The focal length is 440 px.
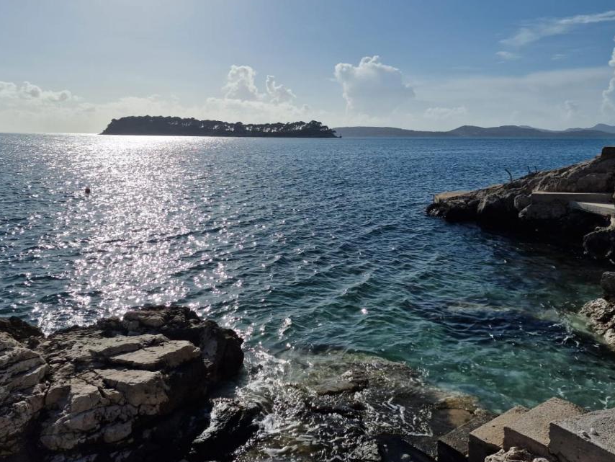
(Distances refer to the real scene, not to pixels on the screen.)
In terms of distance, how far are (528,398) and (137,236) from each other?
23.9m

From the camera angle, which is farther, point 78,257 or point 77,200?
point 77,200

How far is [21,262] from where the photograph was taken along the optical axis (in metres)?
21.7

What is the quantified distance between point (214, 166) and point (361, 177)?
30438 millimetres

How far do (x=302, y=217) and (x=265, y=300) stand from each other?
16.3 m

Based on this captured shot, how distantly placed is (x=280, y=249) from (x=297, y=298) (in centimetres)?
724

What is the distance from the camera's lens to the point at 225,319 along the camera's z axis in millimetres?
16230

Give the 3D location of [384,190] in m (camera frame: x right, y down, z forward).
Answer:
(8.71, -4.56, 49.06)

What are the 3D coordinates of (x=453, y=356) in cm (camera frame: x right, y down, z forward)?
(442, 379, 1342)

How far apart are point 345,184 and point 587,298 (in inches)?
1486

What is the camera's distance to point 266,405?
1095 centimetres

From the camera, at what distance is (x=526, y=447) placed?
23.4 ft

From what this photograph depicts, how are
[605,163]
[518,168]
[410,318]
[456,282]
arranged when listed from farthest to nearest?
[518,168] > [605,163] > [456,282] > [410,318]

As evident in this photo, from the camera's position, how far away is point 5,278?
1959 centimetres

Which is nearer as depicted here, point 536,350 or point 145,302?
point 536,350

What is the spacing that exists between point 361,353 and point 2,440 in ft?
29.9

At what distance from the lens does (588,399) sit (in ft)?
36.6

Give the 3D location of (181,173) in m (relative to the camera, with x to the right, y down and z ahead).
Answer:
(-19.34, -8.91, 67.10)

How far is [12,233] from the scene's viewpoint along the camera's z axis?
27075 mm

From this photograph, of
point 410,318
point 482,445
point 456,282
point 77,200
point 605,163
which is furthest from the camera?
point 77,200

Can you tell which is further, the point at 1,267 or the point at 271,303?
the point at 1,267

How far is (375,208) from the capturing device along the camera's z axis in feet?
125

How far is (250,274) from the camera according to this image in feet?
67.9
